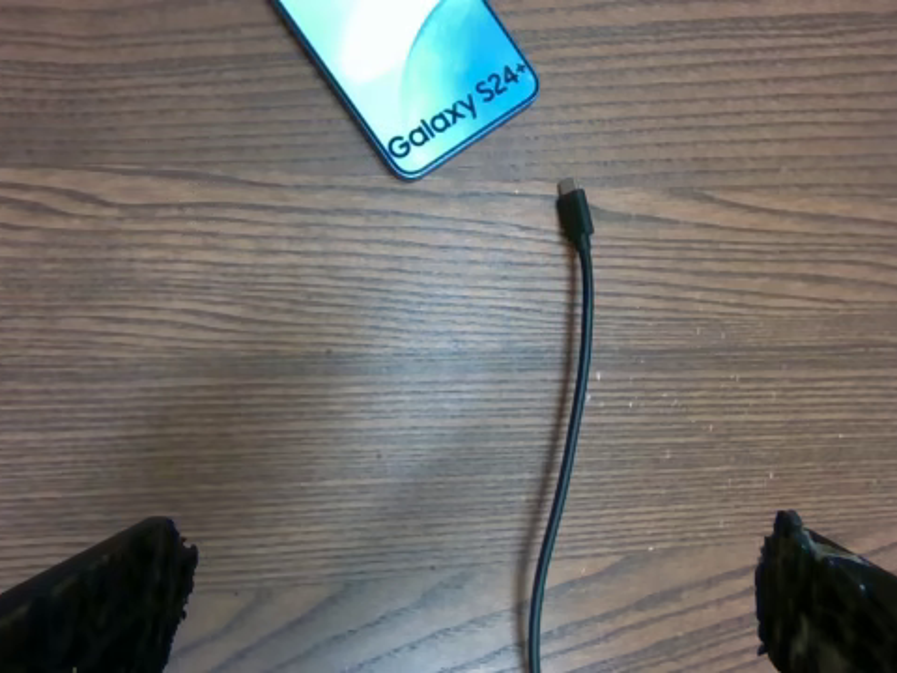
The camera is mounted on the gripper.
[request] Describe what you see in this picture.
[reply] A Galaxy S24+ phone, or a display model of one, and a black cable lie on a brown wood-grain table, with dark gripper fingers at the lower left and right edges.
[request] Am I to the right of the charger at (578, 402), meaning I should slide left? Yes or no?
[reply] No
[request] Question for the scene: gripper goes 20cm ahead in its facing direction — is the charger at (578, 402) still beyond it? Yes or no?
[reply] No
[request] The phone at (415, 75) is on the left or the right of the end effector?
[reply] Left
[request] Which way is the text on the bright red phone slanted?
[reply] The phone is blue-green, not red; its text slants up to the right.
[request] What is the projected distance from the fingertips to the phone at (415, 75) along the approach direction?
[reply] 20.0cm
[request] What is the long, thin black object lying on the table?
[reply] It is a cable with a small metal-tipped connector on its end.
